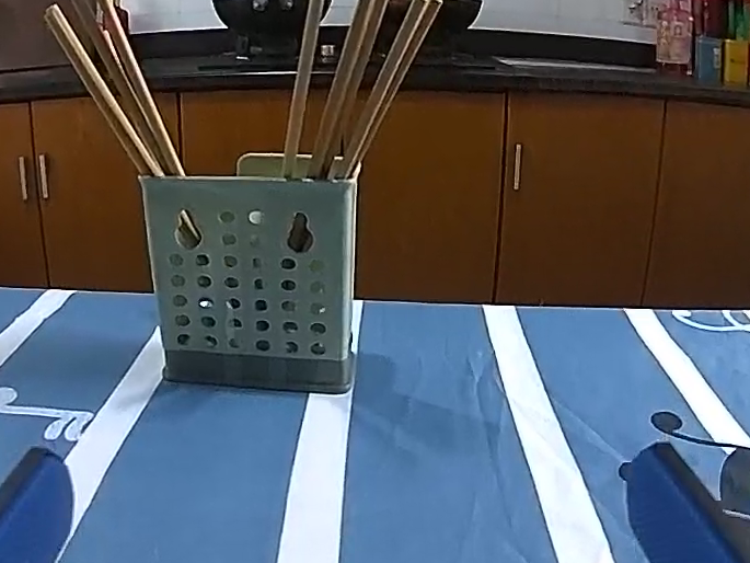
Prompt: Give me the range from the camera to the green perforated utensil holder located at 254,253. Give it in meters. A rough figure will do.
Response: The green perforated utensil holder located at 254,253 sits about 0.41 meters away.

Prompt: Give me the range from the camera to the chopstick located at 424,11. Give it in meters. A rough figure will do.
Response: The chopstick located at 424,11 sits about 0.32 meters away.

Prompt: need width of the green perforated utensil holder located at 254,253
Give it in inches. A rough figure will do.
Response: About 5 inches, judging by the image.

